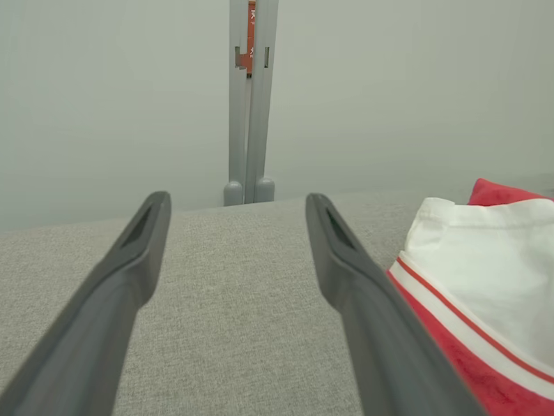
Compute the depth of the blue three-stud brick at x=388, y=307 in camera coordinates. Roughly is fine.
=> I don't see the blue three-stud brick anywhere in the frame.
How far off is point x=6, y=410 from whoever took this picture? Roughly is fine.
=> 0.05 m
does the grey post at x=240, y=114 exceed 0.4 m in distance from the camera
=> yes
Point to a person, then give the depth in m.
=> This image doesn't seem to have a person in it.
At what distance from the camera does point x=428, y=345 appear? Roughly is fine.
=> 0.07 m
